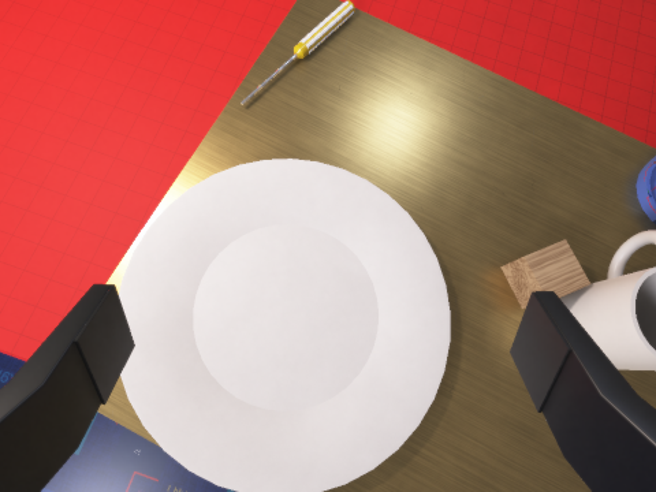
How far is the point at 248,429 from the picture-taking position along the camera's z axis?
0.976ft

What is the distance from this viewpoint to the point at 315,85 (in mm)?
386

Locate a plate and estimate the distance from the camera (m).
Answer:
(283,327), 0.323 m

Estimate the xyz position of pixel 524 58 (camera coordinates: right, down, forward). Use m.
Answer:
(0.191, -0.184, 0.416)

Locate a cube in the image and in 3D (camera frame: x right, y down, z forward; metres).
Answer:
(545, 272), at (0.162, 0.020, 0.317)

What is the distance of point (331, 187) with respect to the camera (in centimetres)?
34.7

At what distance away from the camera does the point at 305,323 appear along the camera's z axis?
32.5 cm

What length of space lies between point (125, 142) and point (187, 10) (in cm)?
14.8

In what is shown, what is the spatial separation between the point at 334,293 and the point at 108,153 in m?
0.224

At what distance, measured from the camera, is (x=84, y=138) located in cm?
35.7

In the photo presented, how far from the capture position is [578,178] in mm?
383

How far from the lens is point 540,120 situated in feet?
1.299

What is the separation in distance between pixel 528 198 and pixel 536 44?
0.168 m

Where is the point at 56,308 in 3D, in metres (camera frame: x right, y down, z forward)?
(-0.207, 0.048, 0.319)

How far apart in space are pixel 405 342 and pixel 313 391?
0.078 metres

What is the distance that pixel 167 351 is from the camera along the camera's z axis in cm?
30.5

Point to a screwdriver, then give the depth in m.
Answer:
[313, 38], 0.385 m

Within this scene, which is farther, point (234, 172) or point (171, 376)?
point (234, 172)
